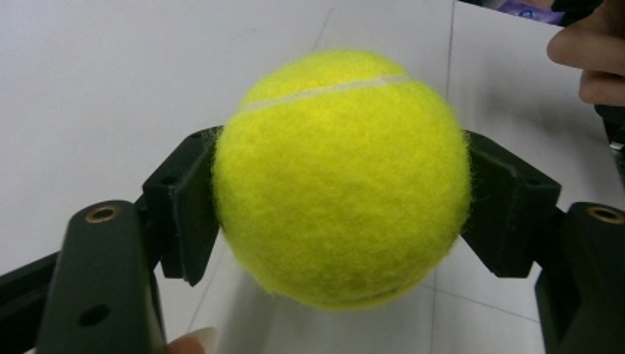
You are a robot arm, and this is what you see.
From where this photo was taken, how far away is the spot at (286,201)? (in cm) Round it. 7 centimetres
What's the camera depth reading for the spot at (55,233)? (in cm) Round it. 13 centimetres
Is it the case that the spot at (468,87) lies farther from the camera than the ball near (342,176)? yes
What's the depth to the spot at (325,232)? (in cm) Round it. 7 centimetres
